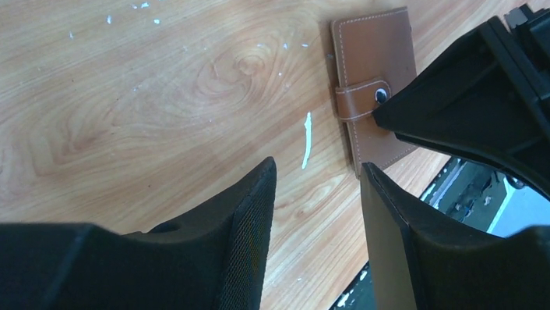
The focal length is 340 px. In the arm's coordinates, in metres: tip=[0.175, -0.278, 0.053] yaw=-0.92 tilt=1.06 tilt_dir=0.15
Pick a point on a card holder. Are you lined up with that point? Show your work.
Card holder: pixel (379, 52)
Going straight down, the gripper lands at: (263, 158)
Gap right in the picture ≈ 0.078 m
Gap up in the picture ≈ 0.068 m
Picture right, in the arm's axes = (cos(yaw), sin(yaw)) = (cos(-0.92), sin(-0.92)) = (0.606, -0.796)
Picture up, in the arm's axes = (-sin(yaw), cos(yaw)) = (0.796, 0.606)
Move = gap right × picture right + gap up × picture up = 0.078 × (0.606, -0.796) + 0.068 × (0.796, 0.606) = (0.101, -0.021) m
New position = tip + move = (0.175, -0.278) + (0.101, -0.021) = (0.276, -0.299) m
Distance to move = √(0.101² + (-0.021)²) = 0.103 m
Lined up (within 0.02 m)? 0.103 ≥ 0.02, so no
